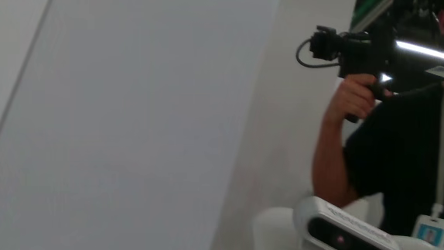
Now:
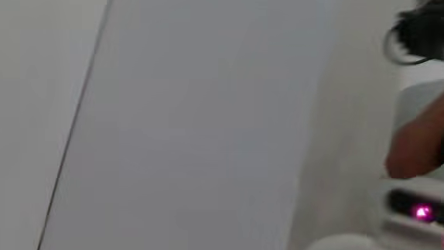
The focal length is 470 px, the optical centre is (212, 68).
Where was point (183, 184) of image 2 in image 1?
[107, 205]
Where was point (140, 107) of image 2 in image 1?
[67, 126]
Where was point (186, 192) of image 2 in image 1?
[110, 213]
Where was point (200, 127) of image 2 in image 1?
[128, 147]
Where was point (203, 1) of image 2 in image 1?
[137, 23]
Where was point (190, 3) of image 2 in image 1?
[124, 25]
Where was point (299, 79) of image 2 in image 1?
[227, 103]
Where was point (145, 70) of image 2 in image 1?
[75, 88]
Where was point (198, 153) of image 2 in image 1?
[124, 174]
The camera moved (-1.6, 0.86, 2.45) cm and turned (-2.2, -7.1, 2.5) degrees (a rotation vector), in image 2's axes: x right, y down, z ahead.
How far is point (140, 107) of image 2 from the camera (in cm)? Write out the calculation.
In image 1: (67, 126)
Lens distortion: small
Corrected for the turn = (67, 126) rotated by (2.2, 7.1, -2.5) degrees = (131, 111)
Shift in x = 131 - 140 = -9 px, too small to triangulate
Estimated depth ~ 75.9 cm
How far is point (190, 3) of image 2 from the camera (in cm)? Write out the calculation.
In image 1: (124, 25)
Lens distortion: small
Corrected for the turn = (124, 25) rotated by (2.2, 7.1, -2.5) degrees = (181, 10)
Shift in x = 181 - 190 = -9 px, too small to triangulate
Estimated depth ~ 77.6 cm
